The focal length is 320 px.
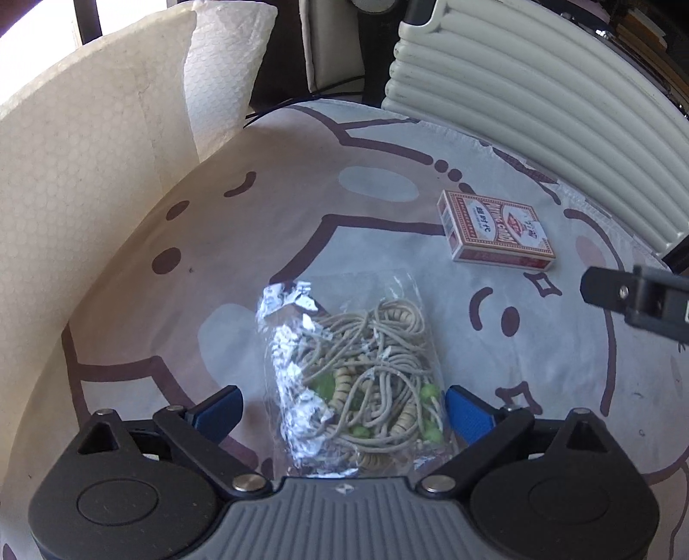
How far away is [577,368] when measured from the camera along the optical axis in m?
0.185

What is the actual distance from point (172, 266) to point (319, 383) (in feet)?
0.444

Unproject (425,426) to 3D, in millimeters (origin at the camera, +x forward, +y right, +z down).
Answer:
(136, 37, 50)

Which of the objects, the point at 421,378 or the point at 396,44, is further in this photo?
the point at 396,44

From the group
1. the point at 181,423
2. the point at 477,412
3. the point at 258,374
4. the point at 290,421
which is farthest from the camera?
the point at 258,374

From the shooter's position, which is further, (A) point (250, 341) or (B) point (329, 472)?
(A) point (250, 341)

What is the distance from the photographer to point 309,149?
25.7 centimetres

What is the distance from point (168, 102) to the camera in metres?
0.174

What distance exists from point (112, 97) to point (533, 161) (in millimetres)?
381

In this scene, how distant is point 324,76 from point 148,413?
0.369 metres

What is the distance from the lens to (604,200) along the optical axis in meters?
0.262

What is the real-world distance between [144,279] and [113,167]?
0.084 meters

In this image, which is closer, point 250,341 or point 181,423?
point 181,423

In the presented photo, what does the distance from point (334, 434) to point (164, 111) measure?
24.2 centimetres

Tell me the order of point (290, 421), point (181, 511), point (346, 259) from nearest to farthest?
point (181, 511), point (290, 421), point (346, 259)

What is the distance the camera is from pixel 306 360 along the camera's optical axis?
14.6cm

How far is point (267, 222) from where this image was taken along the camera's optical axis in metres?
0.216

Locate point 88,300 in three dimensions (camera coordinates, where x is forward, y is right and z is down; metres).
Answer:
(0.185, -0.190, -0.011)

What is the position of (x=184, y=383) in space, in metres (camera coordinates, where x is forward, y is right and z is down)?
(0.161, -0.088, 0.037)

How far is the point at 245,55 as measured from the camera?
189 mm

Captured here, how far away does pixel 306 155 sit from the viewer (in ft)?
0.828

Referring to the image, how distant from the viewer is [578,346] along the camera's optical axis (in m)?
0.193
